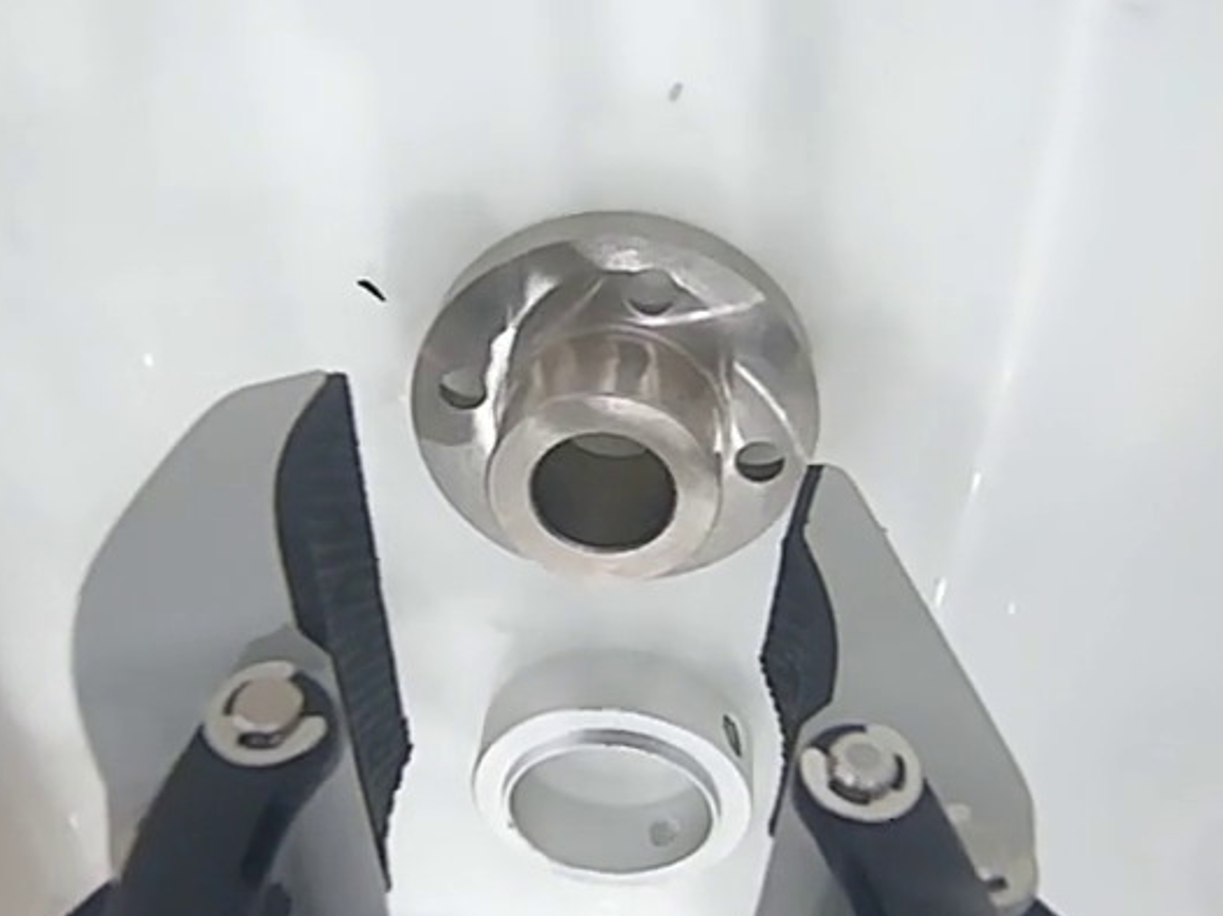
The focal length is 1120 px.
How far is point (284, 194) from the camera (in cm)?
15.0
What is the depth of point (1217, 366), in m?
0.148
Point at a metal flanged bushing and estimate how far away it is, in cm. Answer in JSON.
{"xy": [617, 403], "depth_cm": 13.5}
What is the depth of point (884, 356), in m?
0.154
